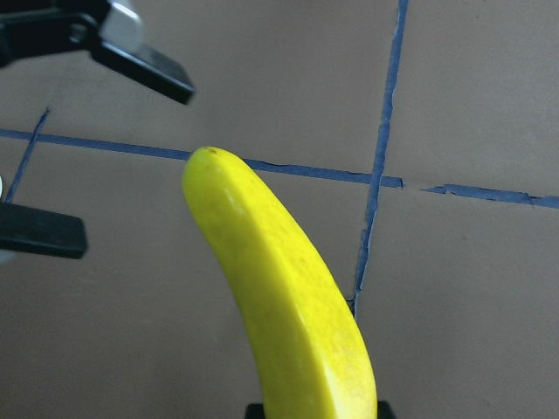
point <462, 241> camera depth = 34.0 centimetres
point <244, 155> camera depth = 41.1 centimetres
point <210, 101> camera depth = 44.1 centimetres
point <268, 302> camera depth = 12.5 centimetres
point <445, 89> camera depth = 38.6 centimetres
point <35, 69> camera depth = 51.7 centimetres
